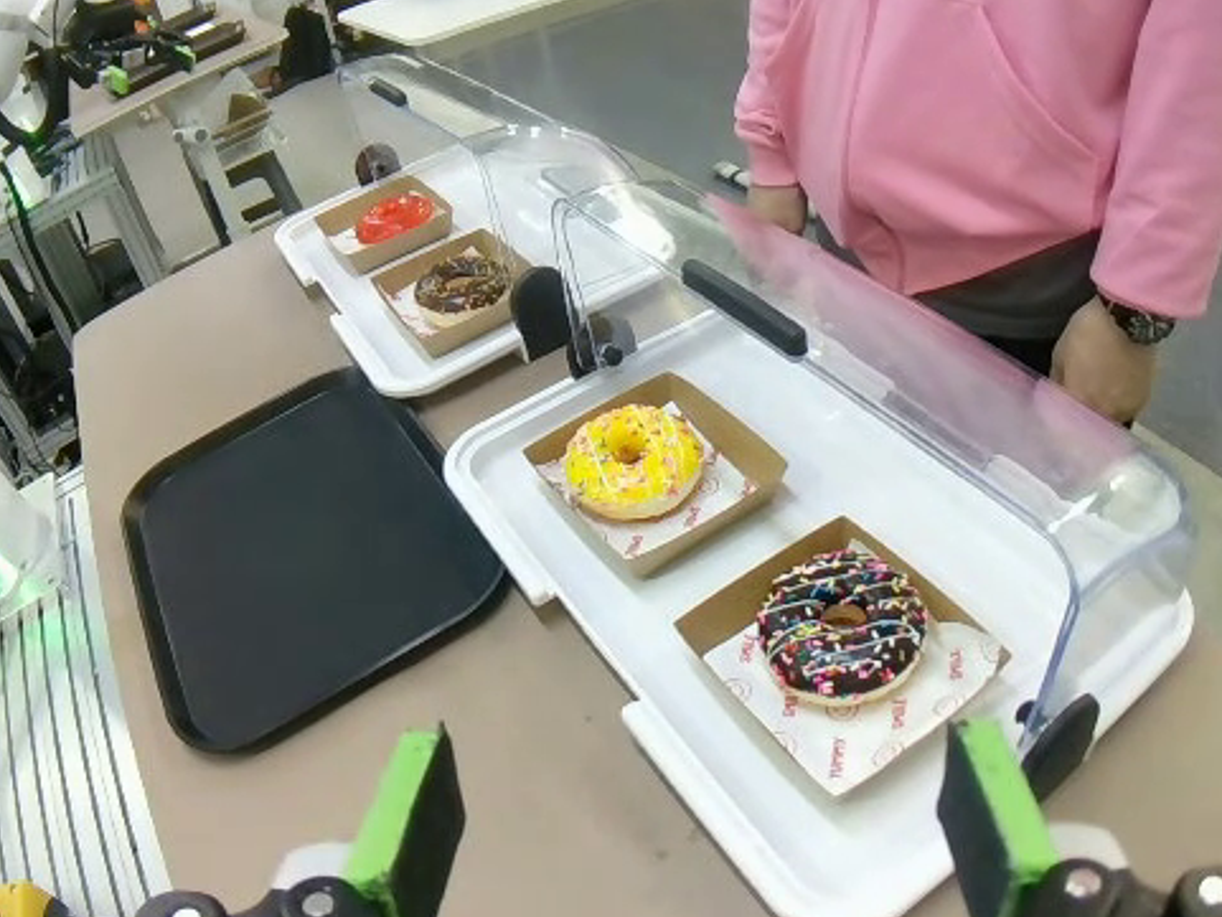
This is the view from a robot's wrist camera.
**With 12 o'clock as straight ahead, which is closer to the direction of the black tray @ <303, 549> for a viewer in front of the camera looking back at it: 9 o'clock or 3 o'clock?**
3 o'clock

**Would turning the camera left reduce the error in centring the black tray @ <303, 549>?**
yes

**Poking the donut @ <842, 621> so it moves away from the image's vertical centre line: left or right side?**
left

